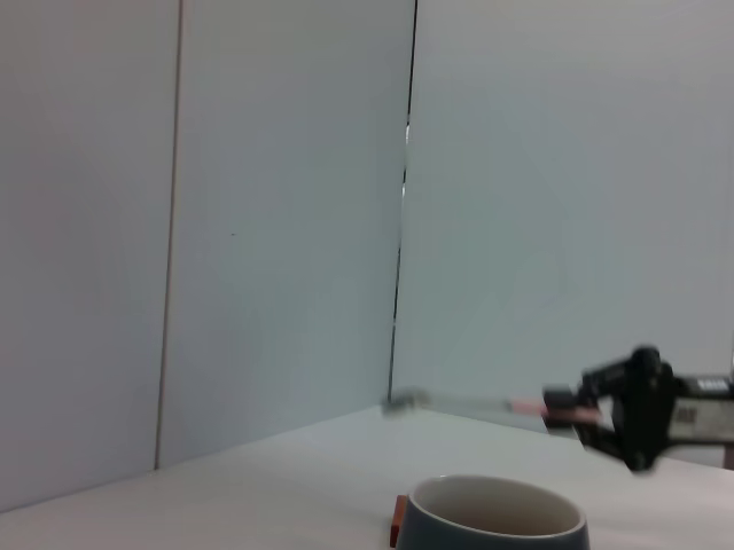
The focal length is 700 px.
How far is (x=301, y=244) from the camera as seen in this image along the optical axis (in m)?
0.733

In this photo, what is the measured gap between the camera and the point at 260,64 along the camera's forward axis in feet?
2.160

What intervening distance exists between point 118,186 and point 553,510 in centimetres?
39.5

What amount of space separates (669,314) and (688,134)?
19.2cm

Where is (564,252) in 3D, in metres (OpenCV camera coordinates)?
(0.237, -0.029, 0.810)

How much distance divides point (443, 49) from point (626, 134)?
252 mm

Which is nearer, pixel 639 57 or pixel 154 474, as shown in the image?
pixel 154 474

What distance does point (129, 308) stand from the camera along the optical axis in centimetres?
55.5

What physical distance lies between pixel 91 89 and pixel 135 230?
110 millimetres

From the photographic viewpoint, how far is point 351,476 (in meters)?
0.619

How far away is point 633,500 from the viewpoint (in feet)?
1.981

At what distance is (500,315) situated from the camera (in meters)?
0.852

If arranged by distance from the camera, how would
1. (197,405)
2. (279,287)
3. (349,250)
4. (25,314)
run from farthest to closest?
(349,250) → (279,287) → (197,405) → (25,314)

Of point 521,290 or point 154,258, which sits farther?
point 521,290

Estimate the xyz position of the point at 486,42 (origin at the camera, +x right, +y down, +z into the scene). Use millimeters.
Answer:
(154, -285, 851)

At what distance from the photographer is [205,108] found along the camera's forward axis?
605mm

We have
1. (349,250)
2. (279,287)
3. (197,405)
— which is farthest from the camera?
(349,250)

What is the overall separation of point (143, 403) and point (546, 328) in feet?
1.537

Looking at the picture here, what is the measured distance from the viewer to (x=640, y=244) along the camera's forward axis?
76.9 cm

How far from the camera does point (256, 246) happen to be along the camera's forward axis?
2.216 ft

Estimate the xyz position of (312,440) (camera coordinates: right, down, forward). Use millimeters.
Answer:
(-48, 169, 723)

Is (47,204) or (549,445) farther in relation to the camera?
(549,445)

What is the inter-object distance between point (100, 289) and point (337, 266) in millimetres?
315
